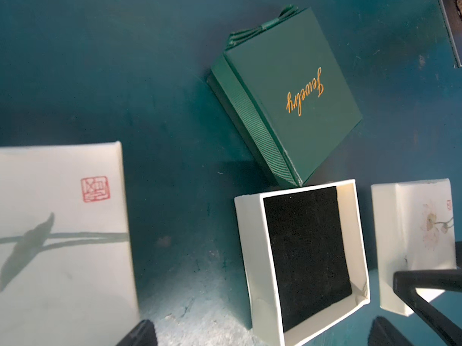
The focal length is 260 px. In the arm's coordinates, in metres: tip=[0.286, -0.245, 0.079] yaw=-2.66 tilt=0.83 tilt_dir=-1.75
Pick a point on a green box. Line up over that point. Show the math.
Green box: pixel (293, 96)
Spot straight below the gripper: (200, 280)
Gap right in the image ~ 0.042 m
Gap up in the image ~ 0.101 m
Image right, in the arm's axes = (cos(yaw), sin(yaw)) = (cos(-2.66), sin(-2.66)) = (-0.886, -0.463)
Image up, in the arm's axes = (-sin(yaw), cos(yaw)) = (0.463, -0.886)
Move = gap right * image right + gap up * image up = 0.042 * (-0.886, -0.463) + 0.101 * (0.463, -0.886) = (0.010, -0.109) m
Goal = tip + move = (0.286, -0.245) + (0.010, -0.109) = (0.296, -0.354) m
Length of the move = sqrt(0.010**2 + (-0.109)**2) = 0.109 m
Lined up before moving (within 0.02 m)? 0.109 >= 0.02, so no
